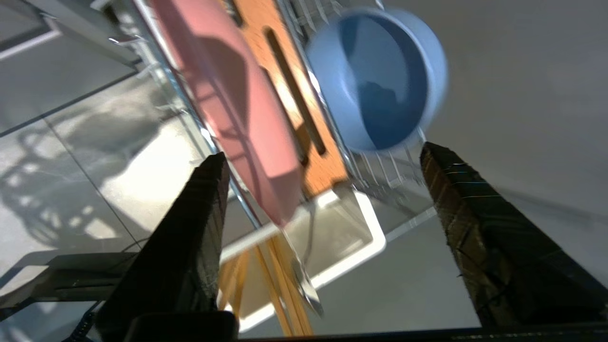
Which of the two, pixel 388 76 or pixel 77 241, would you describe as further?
pixel 77 241

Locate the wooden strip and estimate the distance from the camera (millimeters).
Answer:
[289,95], 226 millimeters

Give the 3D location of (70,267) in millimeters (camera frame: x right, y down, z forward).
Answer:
(-581, 232, 764)

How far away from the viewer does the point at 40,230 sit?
749 mm

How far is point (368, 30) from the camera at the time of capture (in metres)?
0.223

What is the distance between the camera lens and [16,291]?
2.039ft

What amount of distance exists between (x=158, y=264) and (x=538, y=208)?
383 mm

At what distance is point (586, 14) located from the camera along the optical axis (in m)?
0.206

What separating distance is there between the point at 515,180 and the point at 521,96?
4.08 inches

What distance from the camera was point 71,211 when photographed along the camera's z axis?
755 millimetres

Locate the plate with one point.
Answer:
[237, 95]

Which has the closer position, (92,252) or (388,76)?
(388,76)

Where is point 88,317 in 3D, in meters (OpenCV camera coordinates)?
(-0.400, 0.265, 0.568)

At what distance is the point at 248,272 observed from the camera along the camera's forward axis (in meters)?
0.243

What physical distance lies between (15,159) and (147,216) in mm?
307

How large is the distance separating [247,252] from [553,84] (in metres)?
0.281

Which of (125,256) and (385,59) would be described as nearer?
(385,59)

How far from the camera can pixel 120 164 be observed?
2.474 ft

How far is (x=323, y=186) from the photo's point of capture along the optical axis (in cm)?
24.2
